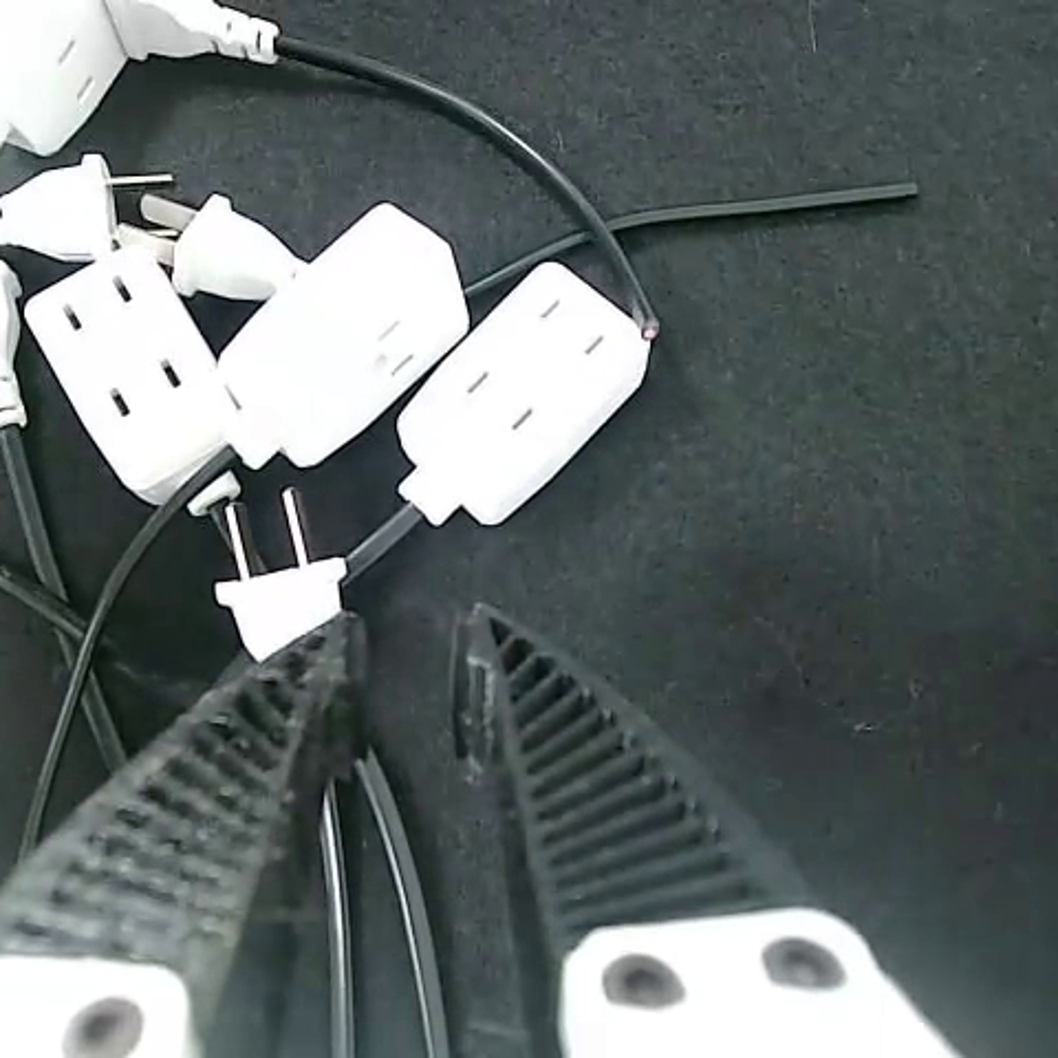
Distance between the three-socket block seen at (133, 364) and the loose two-prong plug seen at (278, 585) please
Report lengths in mm. Answer: Around 57 mm.
how big is the three-socket block lengthwise
Report lengths in mm. Answer: 51 mm end to end.
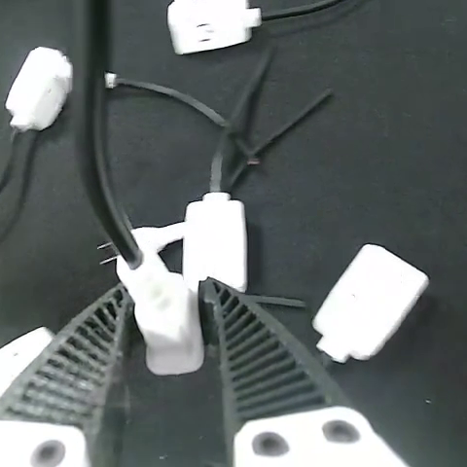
Distance between the loose white block seen at (371, 301) and the white socket block seen at (215, 244) please
Report lengths in mm. Answer: Around 79 mm.
how big is the loose white block seen at (371, 301) lengthwise
Report lengths in mm. Answer: 57 mm end to end.
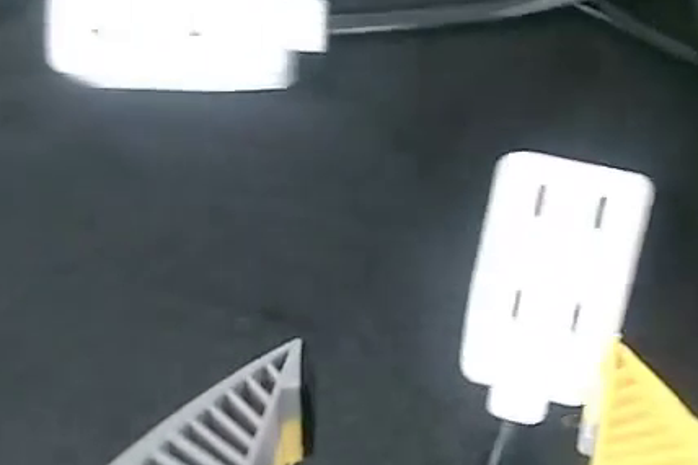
how big is the white outlet socket lengthwise
Report lengths in mm. Answer: 57 mm end to end.
